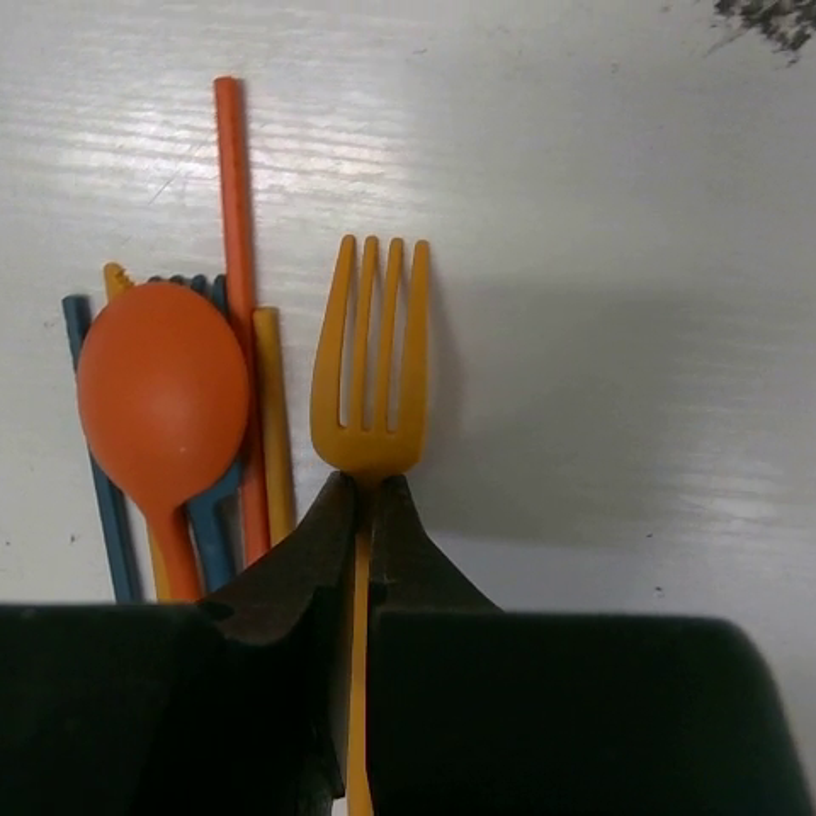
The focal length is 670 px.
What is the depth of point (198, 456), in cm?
13.3
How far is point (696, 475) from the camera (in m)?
0.141
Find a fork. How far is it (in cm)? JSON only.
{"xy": [374, 449], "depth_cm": 13.7}
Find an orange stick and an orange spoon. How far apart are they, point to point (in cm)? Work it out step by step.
Orange stick: pixel (228, 89), depth ≈ 12.2 cm
Orange spoon: pixel (164, 374), depth ≈ 13.0 cm
Offset in the image plane ≈ 5.4 cm
Depth offset = 13.0 − 12.2 = 0.8 cm
Total distance = √(offset in the image plane² + depth offset²) = √(5.4² + 0.8²) = 5.5 cm
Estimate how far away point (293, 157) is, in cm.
12.7
